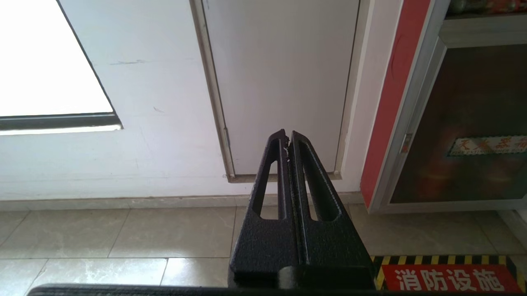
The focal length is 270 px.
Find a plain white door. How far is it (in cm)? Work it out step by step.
Location: (284, 82)
Opposite edges: (218, 87), (346, 87)
Size in pixels = 346 - 218 = 128 px
Physical size ≈ 50.1 cm
Distance = focal length × physical size / size in pixels = 270 × 50.1 / 128 = 105.7 cm
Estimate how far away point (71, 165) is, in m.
1.329
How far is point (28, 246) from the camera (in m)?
1.380
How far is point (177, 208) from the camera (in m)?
1.475
